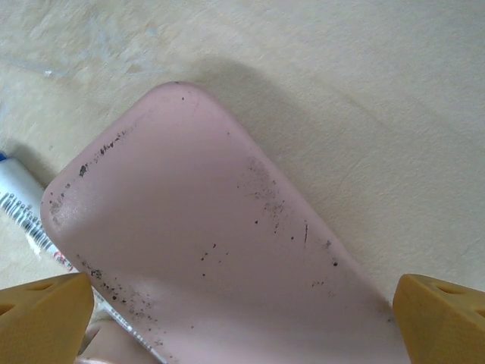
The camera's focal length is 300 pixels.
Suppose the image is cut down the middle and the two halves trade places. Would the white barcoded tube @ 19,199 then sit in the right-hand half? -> yes
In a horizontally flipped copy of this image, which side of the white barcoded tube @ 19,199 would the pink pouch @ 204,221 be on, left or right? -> left
